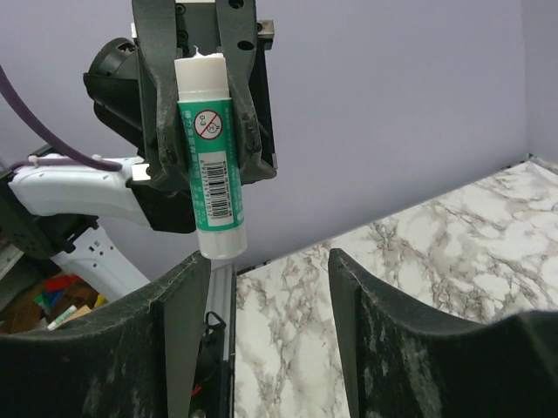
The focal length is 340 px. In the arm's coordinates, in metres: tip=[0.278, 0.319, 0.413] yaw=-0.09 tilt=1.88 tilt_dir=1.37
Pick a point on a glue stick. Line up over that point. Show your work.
Glue stick: at (204, 95)
Spot straight below the gripper: (268, 256)
Error right in the image ≈ 0.005 m (measured in the arm's xy plane; from this camera angle, the point appears left of the landing spot)
Error up in the image ≈ -0.003 m
Image right, in the arm's axes = (cos(yaw), sin(yaw)) = (cos(-0.09), sin(-0.09)) = (0.996, -0.090)
Image up, in the arm's axes = (-sin(yaw), cos(yaw)) = (0.090, 0.996)
Move = error right × image right + error up × image up = 0.005 × (0.996, -0.090) + (-0.003) × (0.090, 0.996) = (0.005, -0.003) m
Goal = tip + move = (0.278, 0.319) + (0.005, -0.003) = (0.283, 0.316) m
Length of the move = √(0.005² + (-0.003)²) = 0.006 m
Lined up before the move (within 0.02 m)? 0.006 < 0.02, so yes
